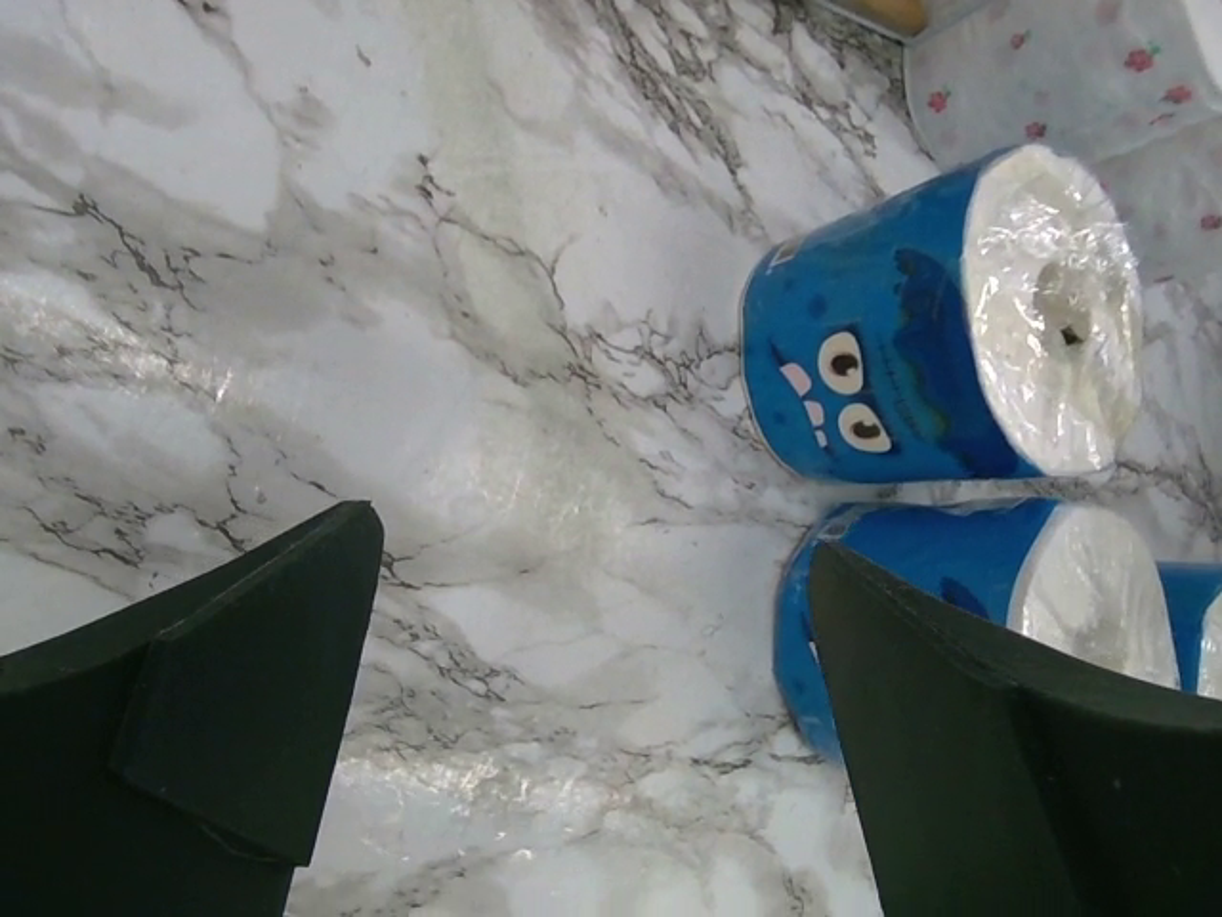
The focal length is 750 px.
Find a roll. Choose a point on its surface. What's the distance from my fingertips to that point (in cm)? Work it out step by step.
Where the fingertips would meet: at (583, 562), depth ≈ 14.9 cm
Roll: at (948, 335), depth ≈ 22.2 cm
Ahead = object depth − fingertip depth = 22.2 − 14.9 = 7.3 cm
Right of the fingertips ≈ 10.5 cm
Down from the fingertips ≈ -5.8 cm
Distance = √(ahead² + right² + down²) = √(7.3² + 10.5² + (-5.8)²) = 14.0 cm
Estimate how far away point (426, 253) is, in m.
0.233
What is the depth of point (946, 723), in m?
0.086
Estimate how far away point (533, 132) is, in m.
0.255
